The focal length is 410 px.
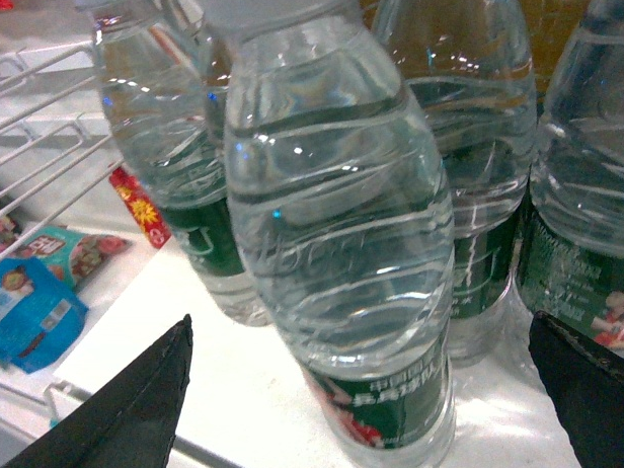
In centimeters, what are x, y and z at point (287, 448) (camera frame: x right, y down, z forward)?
(-1.4, 12.3, 23.0)

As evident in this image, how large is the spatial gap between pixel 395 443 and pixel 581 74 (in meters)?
0.14

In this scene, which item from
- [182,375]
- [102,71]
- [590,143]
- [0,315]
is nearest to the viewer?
[182,375]

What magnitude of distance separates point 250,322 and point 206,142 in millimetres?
143

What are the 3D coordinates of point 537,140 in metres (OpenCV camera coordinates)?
(0.077, -0.032, 0.137)

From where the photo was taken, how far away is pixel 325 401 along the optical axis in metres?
0.14

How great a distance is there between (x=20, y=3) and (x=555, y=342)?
65.1 centimetres

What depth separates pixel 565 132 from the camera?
125 millimetres

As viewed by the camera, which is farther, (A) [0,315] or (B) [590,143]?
(A) [0,315]

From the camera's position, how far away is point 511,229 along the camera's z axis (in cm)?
16.5

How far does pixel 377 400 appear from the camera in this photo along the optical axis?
4.95 inches

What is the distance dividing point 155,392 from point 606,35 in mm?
145

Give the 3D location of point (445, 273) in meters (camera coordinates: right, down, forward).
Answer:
(0.037, 0.011, 0.112)

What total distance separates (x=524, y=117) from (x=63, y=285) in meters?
0.69

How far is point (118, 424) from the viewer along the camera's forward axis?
0.07m

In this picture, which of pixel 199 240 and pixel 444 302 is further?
pixel 199 240

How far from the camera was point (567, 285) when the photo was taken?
14.9 centimetres

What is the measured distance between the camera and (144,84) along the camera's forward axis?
0.18 meters

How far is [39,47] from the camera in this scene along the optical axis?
1.764 ft

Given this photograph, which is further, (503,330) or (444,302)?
(503,330)

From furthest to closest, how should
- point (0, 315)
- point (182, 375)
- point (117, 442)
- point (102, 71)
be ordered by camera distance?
point (0, 315) > point (102, 71) > point (182, 375) > point (117, 442)

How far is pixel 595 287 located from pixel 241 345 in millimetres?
221

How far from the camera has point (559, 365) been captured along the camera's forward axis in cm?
8.8
